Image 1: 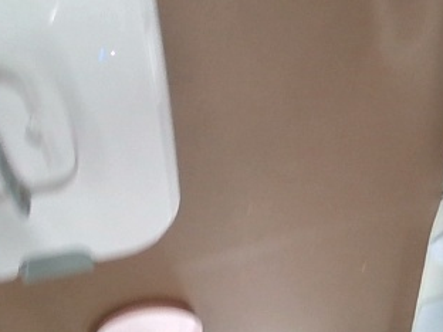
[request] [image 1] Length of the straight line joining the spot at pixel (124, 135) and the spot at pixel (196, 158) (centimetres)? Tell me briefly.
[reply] Roughly 24.5 cm in a straight line.
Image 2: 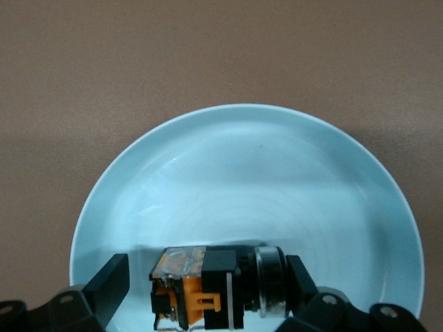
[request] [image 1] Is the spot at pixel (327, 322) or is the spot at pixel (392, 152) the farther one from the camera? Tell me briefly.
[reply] The spot at pixel (327, 322) is further away.
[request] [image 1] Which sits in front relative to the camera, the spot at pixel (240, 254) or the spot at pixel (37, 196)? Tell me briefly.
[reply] The spot at pixel (37, 196) is closer.
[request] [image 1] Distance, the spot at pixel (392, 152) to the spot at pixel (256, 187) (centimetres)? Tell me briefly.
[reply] Around 18.8 cm, point to point.
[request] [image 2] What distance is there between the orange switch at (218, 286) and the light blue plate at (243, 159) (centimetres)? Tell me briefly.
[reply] About 6.5 cm apart.
